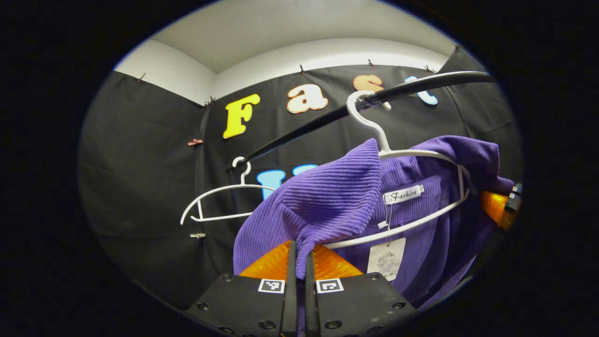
I'm trying to tell which is farther from the camera, the spot at (184, 208) or the purple garment seen at (327, 196). the spot at (184, 208)
Length of the straight line joining the spot at (246, 128) and the purple garment seen at (327, 196)? roughly 34.7 inches
Any idea how far the spot at (203, 267) is from the spot at (346, 129)? roughly 53.9 inches
Guess how far the spot at (332, 199) is from the lens. roughly 4.7 inches
What depth would a depth sensor at the camera report for the spot at (410, 93)? roughly 4.6 inches
Next, the distance between the spot at (410, 93) and the spot at (184, 208). roughly 45.6 inches
